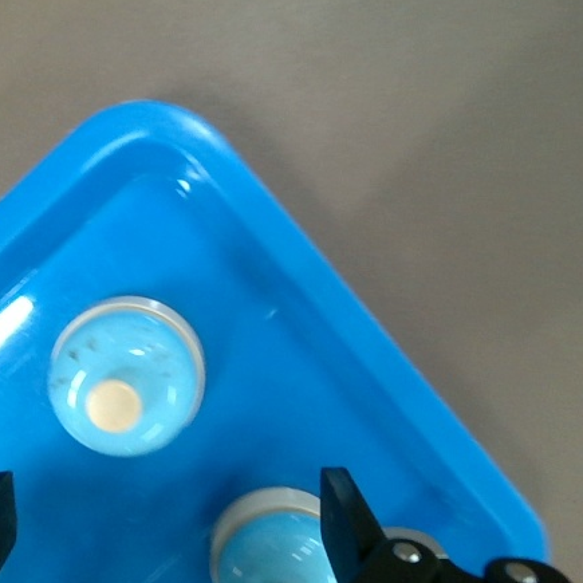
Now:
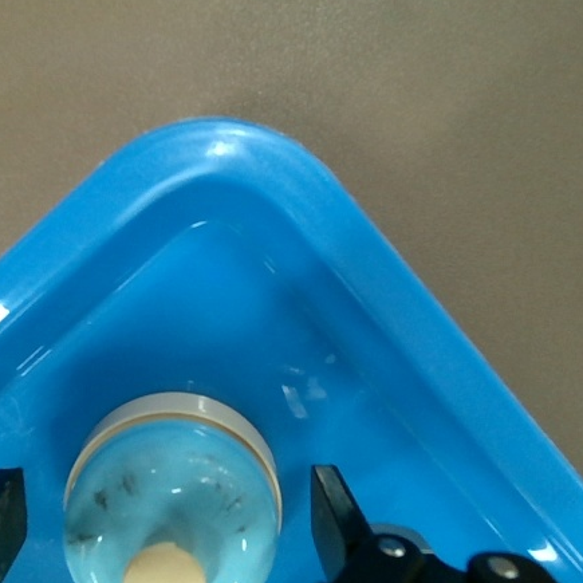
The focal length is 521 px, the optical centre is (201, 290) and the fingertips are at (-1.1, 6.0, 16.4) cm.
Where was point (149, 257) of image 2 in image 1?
[108, 201]
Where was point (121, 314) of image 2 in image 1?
[87, 242]
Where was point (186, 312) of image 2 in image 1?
[136, 240]
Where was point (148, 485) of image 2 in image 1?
[106, 346]
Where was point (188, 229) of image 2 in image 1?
[134, 180]
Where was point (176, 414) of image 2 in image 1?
[129, 307]
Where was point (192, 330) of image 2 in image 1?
[141, 252]
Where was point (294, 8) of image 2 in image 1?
[211, 23]
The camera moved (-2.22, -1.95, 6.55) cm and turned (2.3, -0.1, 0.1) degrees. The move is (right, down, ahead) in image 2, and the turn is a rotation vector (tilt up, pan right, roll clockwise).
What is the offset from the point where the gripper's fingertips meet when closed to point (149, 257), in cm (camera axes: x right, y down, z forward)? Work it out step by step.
In image 1: (108, 201)
Lens distortion: small
Without the rotation = (108, 201) rotated by (-2.3, 0.1, -0.1) degrees = (109, 223)
Disparity in x = 109 - 149 = -40 px
Pixels from centre = 109 - 201 = -92 px
Depth = (focal length * move right - pixels from centre * move ahead) / disparity = (521 * (-2.22) - (-92) * 6.55) / (-40) = (-1156.62 - (-602.6)) / (-40) = -554.02 / (-40) = 13.9 cm
Right of the camera = (x - centre x) * depth / focal length = (149 - 201) * 13.9 / 521 = -1.4 cm
Down from the camera = (y - centre y) * depth / focal length = (257 - 290) * 13.9 / 521 = -0.9 cm
From the fingertips = (right, down, depth) - fingertips = (-1.4, -0.9, 13.9) - (-1.1, 6.0, 16.4) = (-0.3, -6.9, -2.5) cm
Between the fingers? no
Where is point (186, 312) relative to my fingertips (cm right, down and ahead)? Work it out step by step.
In image 1: (136, 240)
Lens distortion: small
Without the rotation = (136, 240) rotated by (-2.3, 0.1, -0.1) degrees = (137, 261)
Disparity in y = 261 - 312 = -51 px
Pixels from centre = 261 - 290 = -29 px
Depth = (focal length * move down - pixels from centre * move ahead) / disparity = (521 * (-1.95) - (-29) * 6.55) / (-51) = (-1015.95 - (-189.95)) / (-51) = -826 / (-51) = 16.2 cm
Right of the camera = (x - centre x) * depth / focal length = (186 - 201) * 16.2 / 521 = -0.5 cm
Down from the camera = (y - centre y) * depth / focal length = (312 - 290) * 16.2 / 521 = 0.7 cm
From the fingertips = (right, down, depth) - fingertips = (-0.5, 0.7, 16.2) - (-1.1, 6.0, 16.4) = (0.6, -5.3, -0.2) cm
Between the fingers? no
